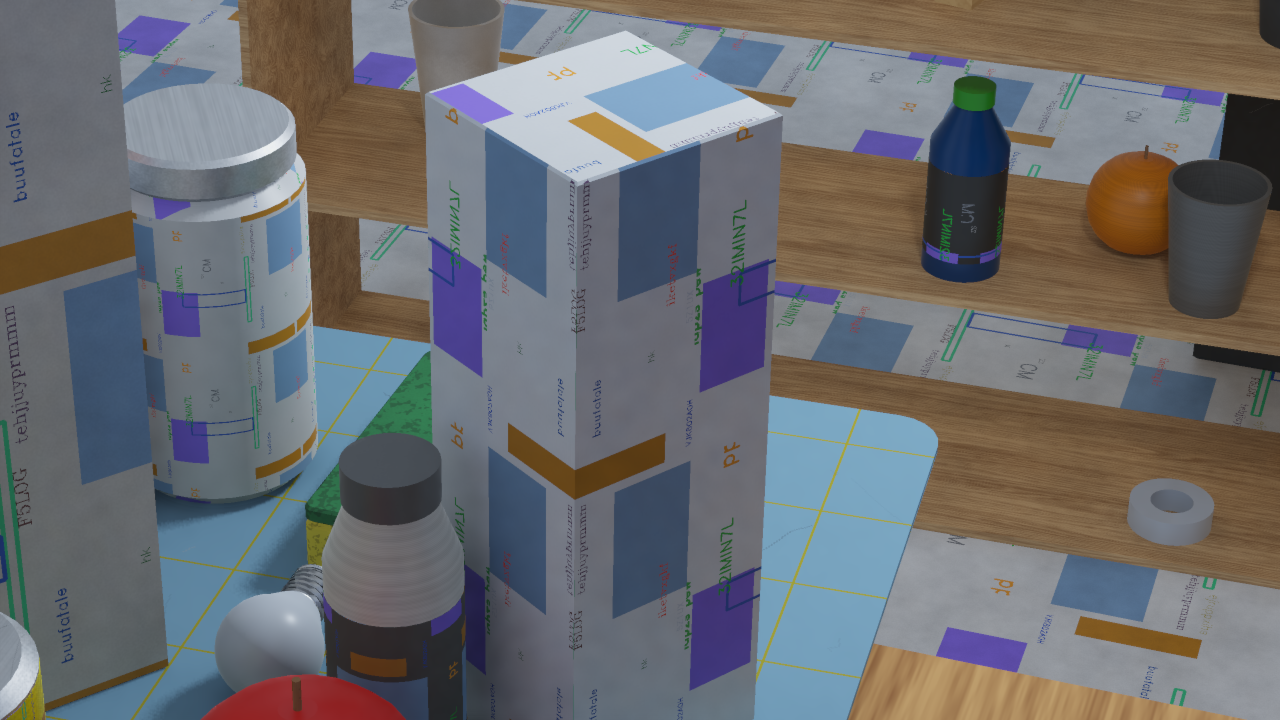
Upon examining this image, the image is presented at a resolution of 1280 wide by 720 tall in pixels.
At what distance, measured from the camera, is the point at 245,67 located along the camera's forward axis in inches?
83.99

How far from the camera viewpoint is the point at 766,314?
2.784 ft

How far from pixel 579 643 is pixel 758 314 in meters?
0.111

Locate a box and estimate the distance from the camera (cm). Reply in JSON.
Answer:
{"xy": [604, 379], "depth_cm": 81.6}

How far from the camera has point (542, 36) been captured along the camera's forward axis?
2.927 metres

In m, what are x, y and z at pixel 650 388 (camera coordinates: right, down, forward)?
(0.003, 0.008, 0.830)

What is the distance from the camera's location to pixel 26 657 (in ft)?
2.454

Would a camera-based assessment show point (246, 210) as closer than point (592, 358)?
No

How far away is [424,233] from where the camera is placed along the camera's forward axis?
256.1cm

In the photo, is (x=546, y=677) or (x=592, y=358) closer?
(x=592, y=358)

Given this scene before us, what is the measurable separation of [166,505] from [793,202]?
1211 millimetres

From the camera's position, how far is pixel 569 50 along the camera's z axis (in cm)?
85.1

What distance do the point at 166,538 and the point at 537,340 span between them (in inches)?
9.61

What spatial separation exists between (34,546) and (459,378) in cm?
14.6

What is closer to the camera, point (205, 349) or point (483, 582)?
point (483, 582)

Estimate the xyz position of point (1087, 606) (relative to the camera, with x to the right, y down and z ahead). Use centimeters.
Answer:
(32.3, 17.8, 209.1)

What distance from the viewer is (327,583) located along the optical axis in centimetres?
86.1

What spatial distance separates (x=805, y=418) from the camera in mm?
1086

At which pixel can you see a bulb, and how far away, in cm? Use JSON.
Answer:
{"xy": [274, 633], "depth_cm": 91.0}
